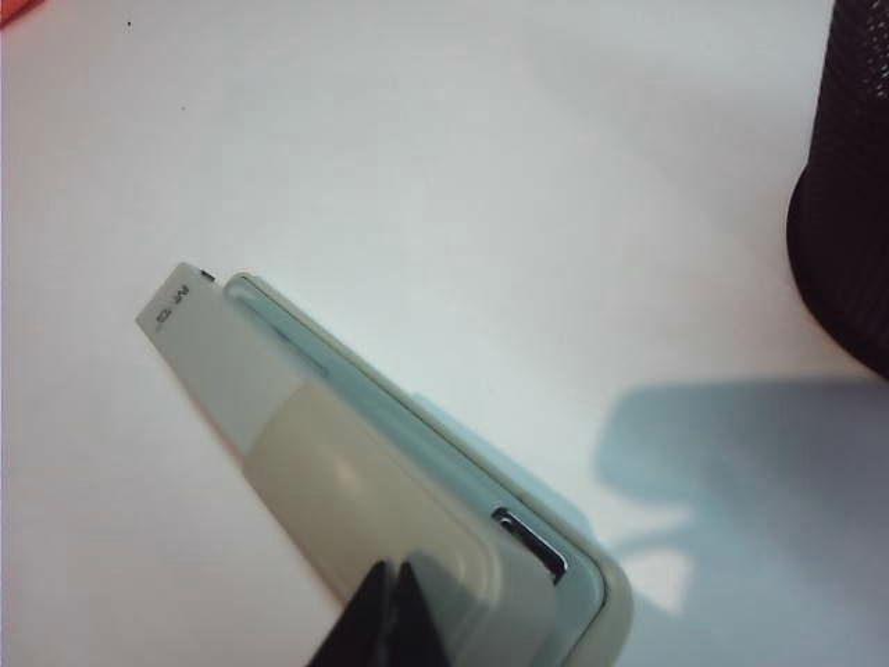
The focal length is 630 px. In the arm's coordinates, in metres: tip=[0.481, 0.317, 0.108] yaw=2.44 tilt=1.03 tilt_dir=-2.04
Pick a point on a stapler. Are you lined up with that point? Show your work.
Stapler: at (370, 480)
Going straight down, the gripper lands at: (419, 581)
Error right in the picture ≈ -0.011 m
Error up in the picture ≈ 0.017 m
Picture right, in the arm's axes = (cos(yaw), sin(yaw)) = (cos(2.44), sin(2.44)) = (-0.764, 0.645)
Picture up, in the arm's axes = (-sin(yaw), cos(yaw)) = (-0.645, -0.764)
Move = error right · picture right + error up · picture up = -0.011 · (-0.764, 0.645) + 0.017 · (-0.645, -0.764) = (-0.003, -0.020) m
Goal = tip + move = (0.481, 0.317) + (-0.003, -0.020) = (0.478, 0.297) m
Distance to move = √((-0.003)² + (-0.020)²) = 0.02022 m
Lined up (within 0.02 m)? 0.02022 ≥ 0.02, so no
